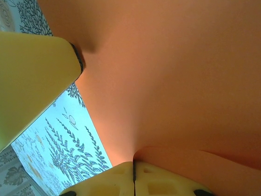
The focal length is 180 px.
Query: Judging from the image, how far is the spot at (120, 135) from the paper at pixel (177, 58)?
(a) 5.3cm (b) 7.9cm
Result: a
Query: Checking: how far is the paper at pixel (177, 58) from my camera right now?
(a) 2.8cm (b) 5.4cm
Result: b
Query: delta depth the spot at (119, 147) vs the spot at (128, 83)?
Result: 2.6cm.
